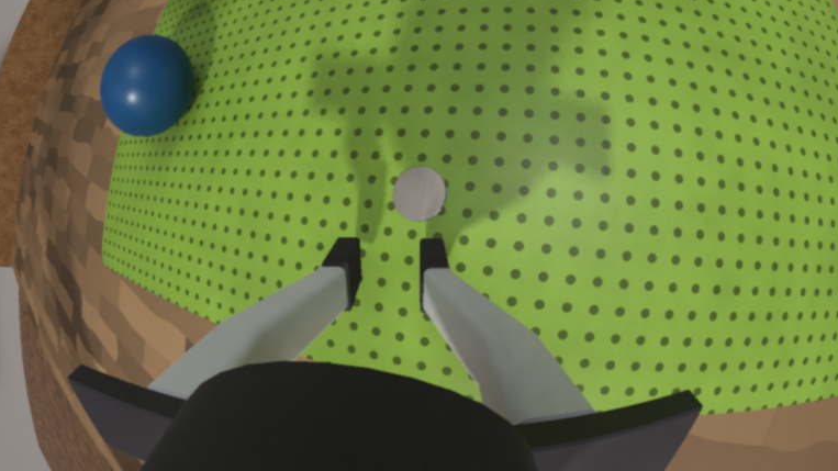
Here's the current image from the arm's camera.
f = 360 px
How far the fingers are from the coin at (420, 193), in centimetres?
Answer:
3.1 cm
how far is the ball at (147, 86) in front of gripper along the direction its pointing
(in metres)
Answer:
0.045 m
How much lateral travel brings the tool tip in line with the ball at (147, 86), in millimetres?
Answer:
Left 146 mm
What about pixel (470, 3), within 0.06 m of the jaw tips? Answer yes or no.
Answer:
No
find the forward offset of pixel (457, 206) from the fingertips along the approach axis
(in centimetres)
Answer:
1.5 cm
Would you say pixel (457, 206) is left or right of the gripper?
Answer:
Right
